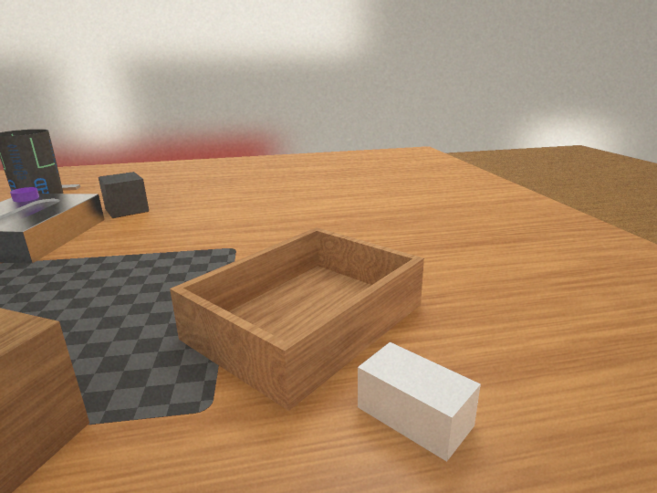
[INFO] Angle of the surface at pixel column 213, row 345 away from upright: 0°
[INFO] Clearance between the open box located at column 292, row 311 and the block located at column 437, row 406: 3 cm
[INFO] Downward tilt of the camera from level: 23°
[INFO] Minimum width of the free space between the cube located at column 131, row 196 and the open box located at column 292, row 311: 30 cm
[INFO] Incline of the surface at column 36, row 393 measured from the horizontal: 90°
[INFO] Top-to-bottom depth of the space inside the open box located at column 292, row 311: 4 cm
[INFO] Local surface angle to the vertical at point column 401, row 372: 90°
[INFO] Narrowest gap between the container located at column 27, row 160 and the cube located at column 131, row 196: 6 cm
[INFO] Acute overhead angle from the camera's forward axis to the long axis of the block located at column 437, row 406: 48°
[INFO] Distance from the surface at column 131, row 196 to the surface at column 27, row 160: 14 cm
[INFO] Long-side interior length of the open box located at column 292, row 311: 14 cm
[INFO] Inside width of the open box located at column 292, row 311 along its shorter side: 10 cm
